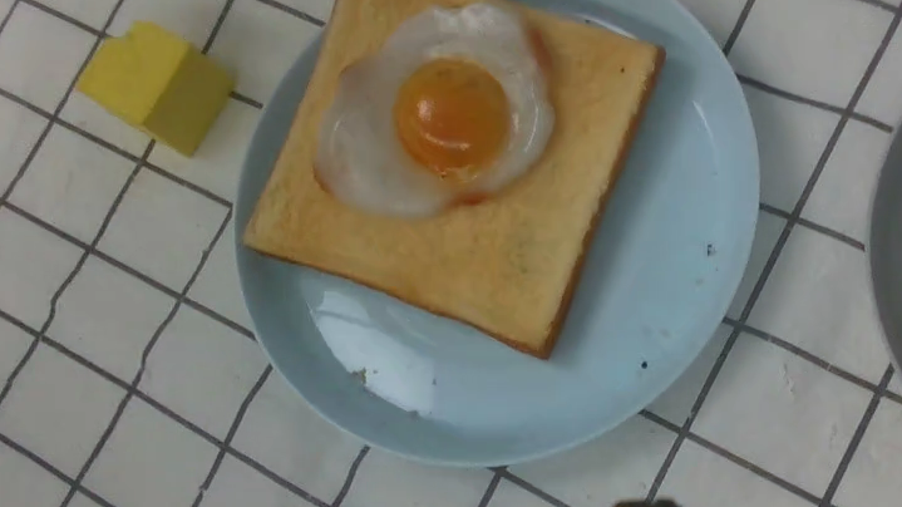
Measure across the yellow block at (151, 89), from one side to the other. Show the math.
Physical size ≈ 3.7 cm
Edge pixels: (131, 124), (183, 39)
Apparent size = √((183 - 131)² + (124 - 39)²) = 100 px
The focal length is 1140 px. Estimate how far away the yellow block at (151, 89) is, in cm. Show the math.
Depth = focal length × physical size / apparent size = 1140 × 3.7 / 100 = 42.2 cm
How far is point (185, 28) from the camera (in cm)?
47.4
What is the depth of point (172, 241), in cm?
45.2
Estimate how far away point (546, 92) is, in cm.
39.3
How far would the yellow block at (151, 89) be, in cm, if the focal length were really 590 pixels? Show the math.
Depth = focal length × physical size / apparent size = 590 × 3.7 / 100 = 21.8 cm
